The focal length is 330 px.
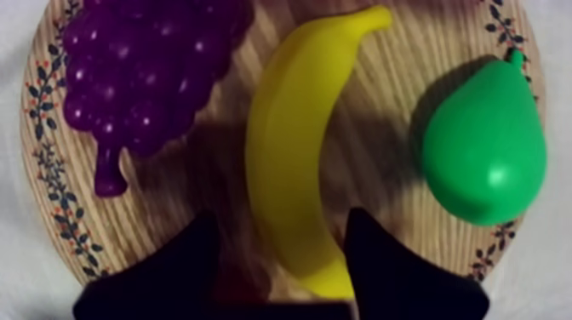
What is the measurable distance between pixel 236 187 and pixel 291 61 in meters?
0.07

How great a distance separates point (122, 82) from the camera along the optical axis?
0.10 metres

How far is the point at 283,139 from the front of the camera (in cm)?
12.2

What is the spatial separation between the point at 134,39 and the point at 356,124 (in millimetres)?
107

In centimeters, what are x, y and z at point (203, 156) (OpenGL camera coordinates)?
(-4.4, 0.2, -15.6)

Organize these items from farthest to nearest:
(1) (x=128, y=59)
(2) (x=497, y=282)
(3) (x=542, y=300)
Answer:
(3) (x=542, y=300), (2) (x=497, y=282), (1) (x=128, y=59)

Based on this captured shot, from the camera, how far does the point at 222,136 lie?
15.5 cm

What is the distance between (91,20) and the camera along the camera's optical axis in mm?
92

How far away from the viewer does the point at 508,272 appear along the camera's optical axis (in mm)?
209

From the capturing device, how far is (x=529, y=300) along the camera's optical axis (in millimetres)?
227

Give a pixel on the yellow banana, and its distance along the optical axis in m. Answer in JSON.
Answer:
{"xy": [294, 162], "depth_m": 0.126}

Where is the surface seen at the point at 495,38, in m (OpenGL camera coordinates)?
(0.107, 0.065, -0.144)

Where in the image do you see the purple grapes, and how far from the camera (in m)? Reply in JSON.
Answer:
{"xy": [145, 76], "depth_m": 0.099}

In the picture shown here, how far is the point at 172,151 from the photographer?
154mm

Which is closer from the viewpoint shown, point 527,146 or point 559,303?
point 527,146

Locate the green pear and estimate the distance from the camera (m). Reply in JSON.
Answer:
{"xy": [485, 153], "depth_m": 0.116}

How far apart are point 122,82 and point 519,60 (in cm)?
18.2

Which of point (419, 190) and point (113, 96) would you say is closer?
point (113, 96)

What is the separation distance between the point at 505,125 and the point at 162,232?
173 millimetres

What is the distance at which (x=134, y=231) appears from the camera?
16.2cm
